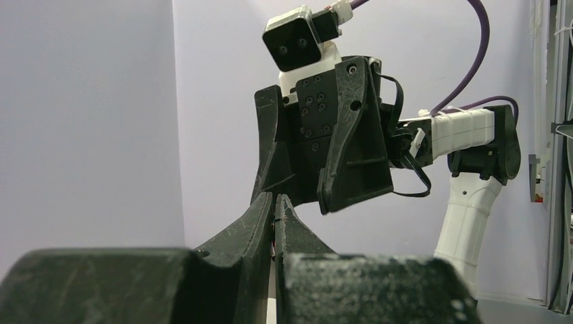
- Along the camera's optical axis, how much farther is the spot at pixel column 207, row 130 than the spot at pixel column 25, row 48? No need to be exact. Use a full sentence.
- The spot at pixel column 207, row 130 sits deeper in the scene than the spot at pixel column 25, row 48, by 16 in.
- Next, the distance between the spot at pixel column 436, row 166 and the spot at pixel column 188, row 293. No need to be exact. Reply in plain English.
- Straight-line distance, the spot at pixel column 436, row 166 to the spot at pixel column 188, row 293: 32 in.
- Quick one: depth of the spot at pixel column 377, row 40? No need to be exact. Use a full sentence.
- Along the camera's viewing axis, the spot at pixel column 377, row 40 is 31 in out.
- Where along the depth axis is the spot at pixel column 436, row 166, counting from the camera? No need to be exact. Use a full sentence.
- The camera depth at the spot at pixel column 436, row 166 is 29 in.
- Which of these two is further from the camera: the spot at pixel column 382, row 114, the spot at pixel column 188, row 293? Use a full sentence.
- Of the spot at pixel column 382, row 114 and the spot at pixel column 188, row 293, the one with the larger depth is the spot at pixel column 382, row 114.
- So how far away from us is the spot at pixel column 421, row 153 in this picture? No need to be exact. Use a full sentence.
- From where the picture was taken, the spot at pixel column 421, row 153 is about 13 in away.
